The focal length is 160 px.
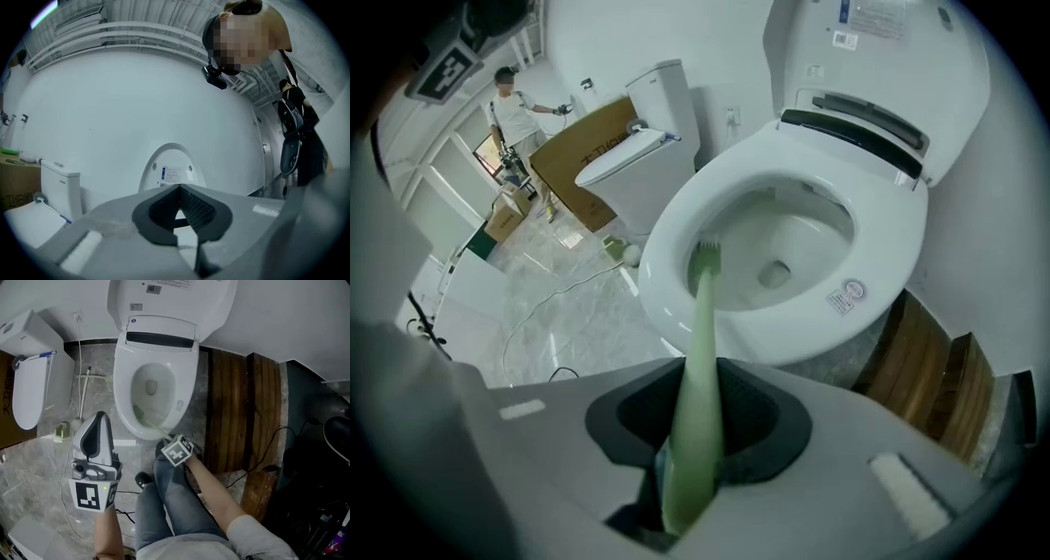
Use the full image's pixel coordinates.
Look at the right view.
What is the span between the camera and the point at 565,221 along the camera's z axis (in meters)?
1.247

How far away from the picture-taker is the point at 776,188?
363mm

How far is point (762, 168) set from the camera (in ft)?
0.869

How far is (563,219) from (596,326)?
4.364 feet

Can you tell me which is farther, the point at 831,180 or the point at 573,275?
the point at 573,275

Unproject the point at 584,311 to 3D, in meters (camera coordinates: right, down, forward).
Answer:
(-0.600, 0.172, 0.718)

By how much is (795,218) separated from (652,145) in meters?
0.600

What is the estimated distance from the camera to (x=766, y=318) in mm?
148

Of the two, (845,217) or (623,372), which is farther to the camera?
(845,217)

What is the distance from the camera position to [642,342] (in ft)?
1.946

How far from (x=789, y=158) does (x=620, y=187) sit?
0.622 m

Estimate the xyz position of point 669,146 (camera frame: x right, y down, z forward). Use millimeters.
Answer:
(-139, -544, 569)

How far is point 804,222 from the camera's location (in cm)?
37.4

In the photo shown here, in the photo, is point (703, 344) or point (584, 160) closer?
point (703, 344)

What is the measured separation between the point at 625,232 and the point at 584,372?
78.0 centimetres

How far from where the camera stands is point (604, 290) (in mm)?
753

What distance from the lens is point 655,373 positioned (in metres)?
0.079
